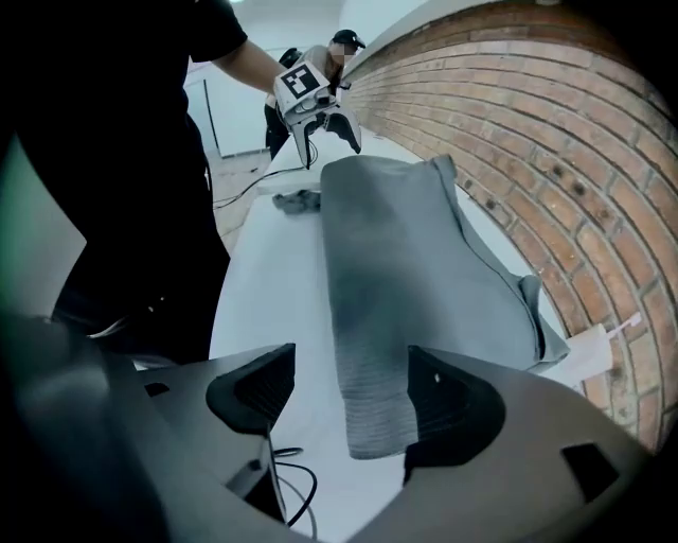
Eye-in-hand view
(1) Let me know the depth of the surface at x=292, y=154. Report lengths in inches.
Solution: 18.8 in
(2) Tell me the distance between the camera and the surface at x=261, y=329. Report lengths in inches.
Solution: 6.1 in
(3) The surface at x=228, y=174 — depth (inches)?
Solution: 77.3 in
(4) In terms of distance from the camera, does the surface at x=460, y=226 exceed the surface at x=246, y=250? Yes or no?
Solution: Yes
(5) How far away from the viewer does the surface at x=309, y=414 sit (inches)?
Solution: 4.5 in
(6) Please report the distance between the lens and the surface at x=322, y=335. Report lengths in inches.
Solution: 6.2 in
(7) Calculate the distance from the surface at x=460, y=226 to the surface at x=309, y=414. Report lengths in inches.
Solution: 14.1 in
